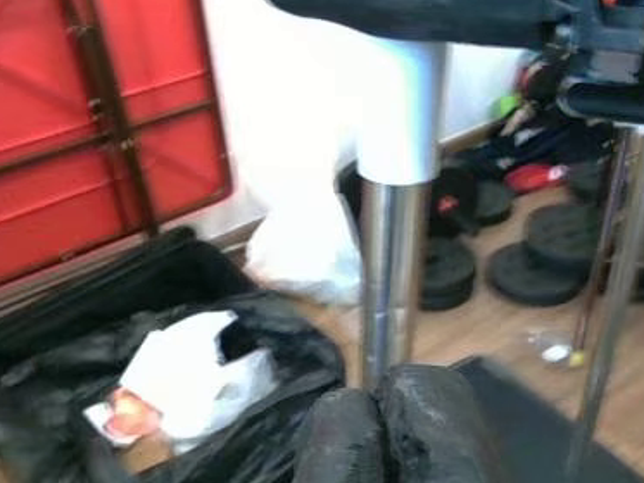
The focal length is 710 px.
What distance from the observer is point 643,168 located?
0.521 meters

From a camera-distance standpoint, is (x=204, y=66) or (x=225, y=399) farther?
(x=204, y=66)

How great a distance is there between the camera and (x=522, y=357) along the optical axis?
1236 mm

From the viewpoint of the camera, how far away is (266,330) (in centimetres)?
103.8

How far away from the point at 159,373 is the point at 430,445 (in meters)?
0.956

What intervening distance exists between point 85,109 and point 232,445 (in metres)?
0.641

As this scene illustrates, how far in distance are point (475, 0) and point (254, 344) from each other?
933 millimetres

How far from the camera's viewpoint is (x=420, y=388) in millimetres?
86

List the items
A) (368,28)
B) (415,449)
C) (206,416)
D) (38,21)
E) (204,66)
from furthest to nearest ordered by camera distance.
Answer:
(204,66)
(38,21)
(206,416)
(368,28)
(415,449)

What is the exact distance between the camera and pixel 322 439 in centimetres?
8.2

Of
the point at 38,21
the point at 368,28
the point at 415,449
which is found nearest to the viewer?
the point at 415,449

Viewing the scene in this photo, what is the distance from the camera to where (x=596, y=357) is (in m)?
0.608

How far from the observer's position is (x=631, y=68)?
0.147 metres

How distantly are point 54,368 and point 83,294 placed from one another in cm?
11.5

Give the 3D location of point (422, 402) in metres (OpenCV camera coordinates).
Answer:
(0.012, 0.020, 0.083)

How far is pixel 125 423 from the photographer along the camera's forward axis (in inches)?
38.02

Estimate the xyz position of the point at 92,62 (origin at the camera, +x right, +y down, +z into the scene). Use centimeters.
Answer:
(-36.7, -28.6, 115.2)

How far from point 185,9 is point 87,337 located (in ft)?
1.955

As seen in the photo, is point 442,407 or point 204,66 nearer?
point 442,407

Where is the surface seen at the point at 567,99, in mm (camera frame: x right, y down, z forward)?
(56, -32, 158)

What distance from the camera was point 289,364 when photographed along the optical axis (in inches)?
40.16

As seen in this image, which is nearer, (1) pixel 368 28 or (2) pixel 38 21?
(1) pixel 368 28

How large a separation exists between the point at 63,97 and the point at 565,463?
99.1 cm
